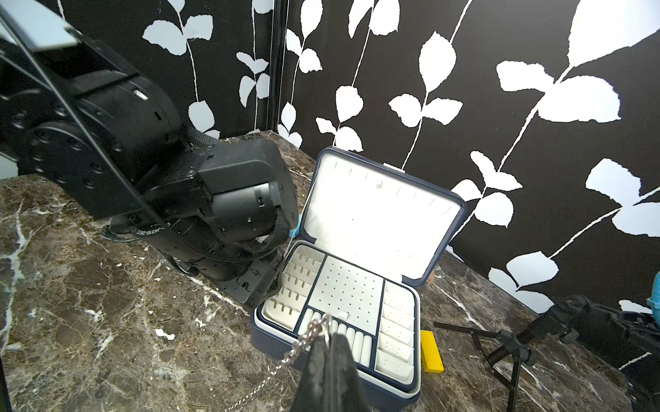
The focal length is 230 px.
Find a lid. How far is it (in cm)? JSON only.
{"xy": [379, 218], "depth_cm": 37.0}
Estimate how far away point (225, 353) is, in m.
0.33
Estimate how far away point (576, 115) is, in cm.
39.3
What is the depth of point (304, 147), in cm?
84.6
